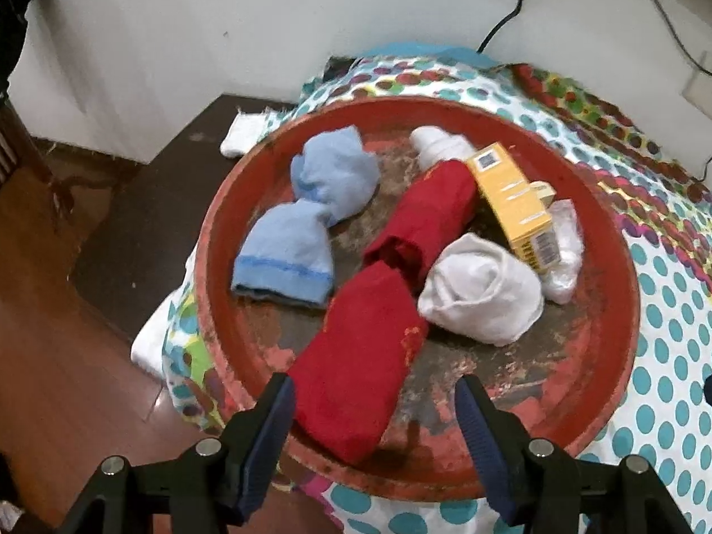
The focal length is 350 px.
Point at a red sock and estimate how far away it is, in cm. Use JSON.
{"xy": [350, 374], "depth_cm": 16.9}
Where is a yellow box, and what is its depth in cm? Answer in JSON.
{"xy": [525, 221], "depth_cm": 18.9}
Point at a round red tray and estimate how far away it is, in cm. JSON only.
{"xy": [563, 376], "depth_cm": 21.4}
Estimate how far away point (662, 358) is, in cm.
22.2
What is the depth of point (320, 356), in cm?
19.6
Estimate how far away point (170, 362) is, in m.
0.233
